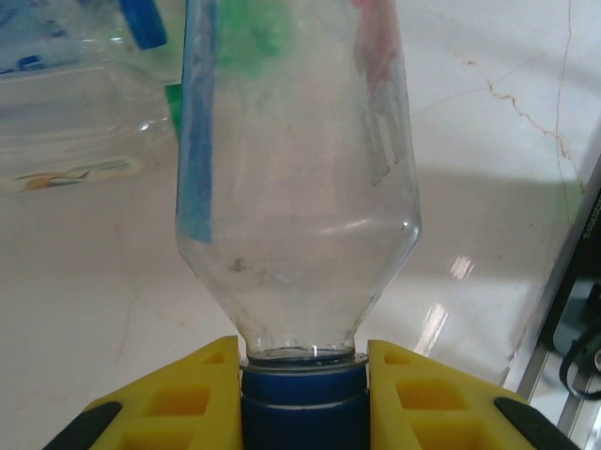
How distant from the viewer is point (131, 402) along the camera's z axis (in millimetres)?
64

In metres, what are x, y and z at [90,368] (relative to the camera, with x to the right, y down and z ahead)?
(-0.129, 0.089, 0.224)

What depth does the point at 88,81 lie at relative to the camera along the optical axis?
0.682 ft

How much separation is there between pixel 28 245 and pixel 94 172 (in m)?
0.07

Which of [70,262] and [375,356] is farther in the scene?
[70,262]

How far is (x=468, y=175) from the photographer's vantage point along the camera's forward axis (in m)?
0.26

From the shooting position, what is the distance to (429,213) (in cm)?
24.9

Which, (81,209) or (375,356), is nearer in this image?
(375,356)

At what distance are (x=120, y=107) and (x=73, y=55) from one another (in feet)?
0.15

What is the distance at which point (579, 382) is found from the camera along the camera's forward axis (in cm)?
22.4

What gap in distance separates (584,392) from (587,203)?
0.406 ft

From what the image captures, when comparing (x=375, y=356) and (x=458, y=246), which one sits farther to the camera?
(x=458, y=246)

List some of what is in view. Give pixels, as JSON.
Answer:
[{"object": "clear bottle", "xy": [300, 187]}]

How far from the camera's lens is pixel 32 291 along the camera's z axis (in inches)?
9.13

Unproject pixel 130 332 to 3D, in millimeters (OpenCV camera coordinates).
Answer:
(-106, 67, 229)

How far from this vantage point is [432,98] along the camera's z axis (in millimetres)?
265

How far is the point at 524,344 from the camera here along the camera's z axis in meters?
0.23

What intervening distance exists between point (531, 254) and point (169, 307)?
0.24 m
